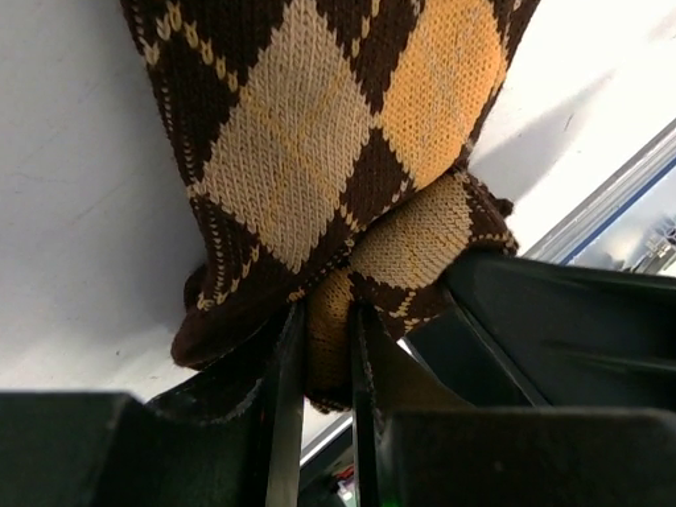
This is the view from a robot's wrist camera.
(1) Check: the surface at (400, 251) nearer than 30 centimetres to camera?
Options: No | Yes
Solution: Yes
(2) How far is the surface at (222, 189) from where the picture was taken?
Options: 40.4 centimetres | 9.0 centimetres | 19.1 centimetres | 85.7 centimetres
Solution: 9.0 centimetres
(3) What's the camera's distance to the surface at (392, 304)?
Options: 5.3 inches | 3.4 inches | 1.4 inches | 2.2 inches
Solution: 5.3 inches
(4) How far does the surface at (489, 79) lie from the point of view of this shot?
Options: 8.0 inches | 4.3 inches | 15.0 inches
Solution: 4.3 inches
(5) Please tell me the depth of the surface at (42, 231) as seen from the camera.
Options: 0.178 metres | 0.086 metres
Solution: 0.086 metres
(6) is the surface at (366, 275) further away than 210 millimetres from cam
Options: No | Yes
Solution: No
